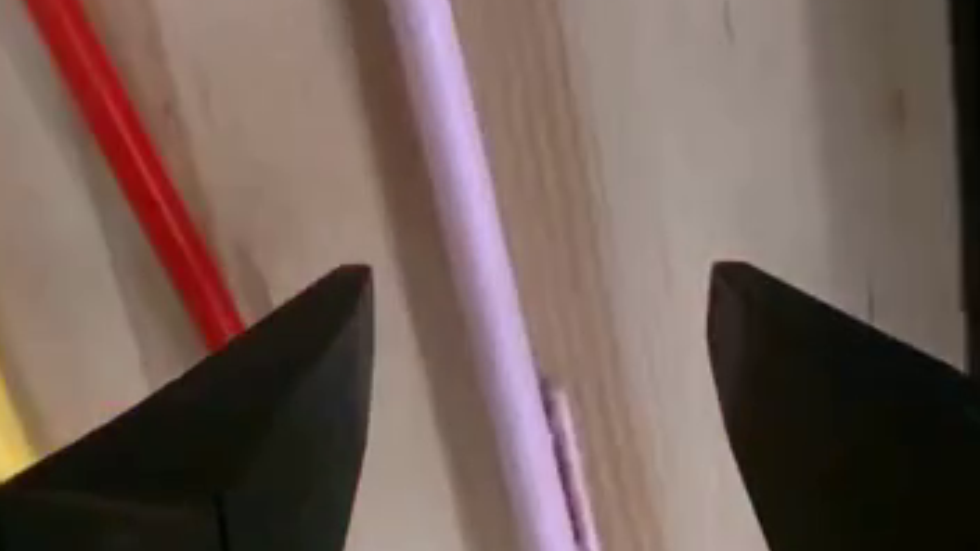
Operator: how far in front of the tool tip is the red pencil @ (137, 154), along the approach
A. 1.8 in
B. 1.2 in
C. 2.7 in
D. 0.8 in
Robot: B
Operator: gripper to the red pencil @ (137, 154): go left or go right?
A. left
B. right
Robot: A
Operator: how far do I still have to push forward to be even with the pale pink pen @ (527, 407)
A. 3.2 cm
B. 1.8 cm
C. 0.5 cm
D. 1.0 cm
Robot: A
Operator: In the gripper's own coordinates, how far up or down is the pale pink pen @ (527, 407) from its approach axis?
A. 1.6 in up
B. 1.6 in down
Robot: B
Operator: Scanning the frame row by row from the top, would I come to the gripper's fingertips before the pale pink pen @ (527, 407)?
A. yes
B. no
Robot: A
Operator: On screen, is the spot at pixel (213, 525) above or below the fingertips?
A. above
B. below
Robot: B
